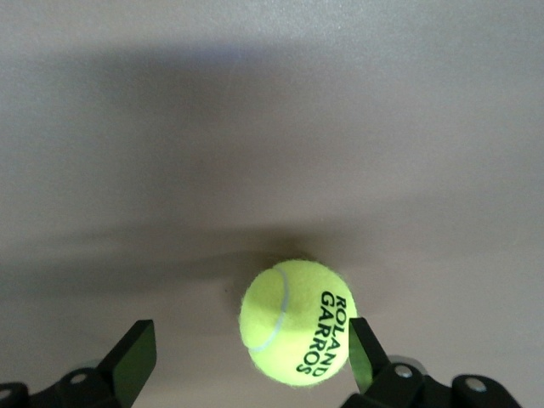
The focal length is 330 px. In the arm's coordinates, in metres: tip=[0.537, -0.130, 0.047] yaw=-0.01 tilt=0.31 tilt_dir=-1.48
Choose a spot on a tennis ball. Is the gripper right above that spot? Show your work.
Tennis ball: at (297, 310)
Going straight down, the gripper lands at: (252, 308)
Offset right in the image ≈ 0.023 m
Offset up in the image ≈ 0.005 m
Image right, in the arm's axes = (cos(yaw), sin(yaw)) = (cos(-0.01), sin(-0.01)) = (1.000, -0.010)
Image up, in the arm's axes = (-sin(yaw), cos(yaw)) = (0.010, 1.000)
Move = offset right * image right + offset up * image up = 0.023 * (1.000, -0.010) + 0.005 * (0.010, 1.000) = (0.023, 0.005) m
Target = tip + move = (0.537, -0.130) + (0.023, 0.005) = (0.560, -0.125) m
Length of the move = sqrt(0.023^2 + 0.005^2) = 0.024 m
Lined up (within 0.02 m)? 0.024 >= 0.02, so no
